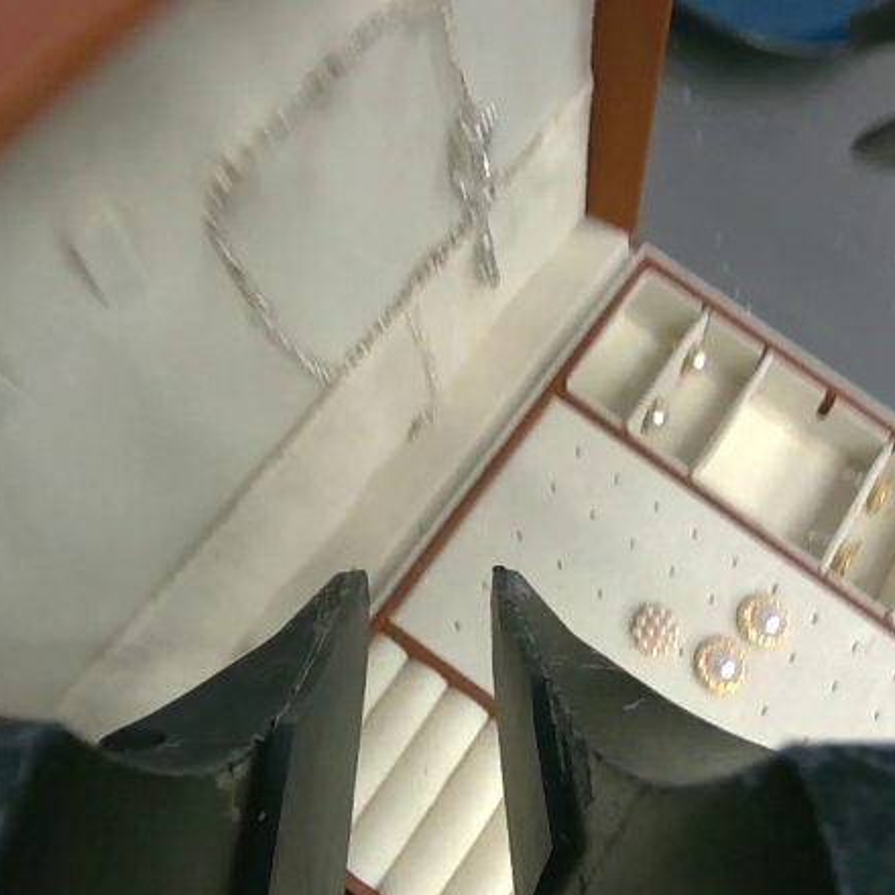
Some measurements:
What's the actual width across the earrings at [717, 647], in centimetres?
about 1.5 centimetres
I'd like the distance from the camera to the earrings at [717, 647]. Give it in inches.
about 9.2 inches
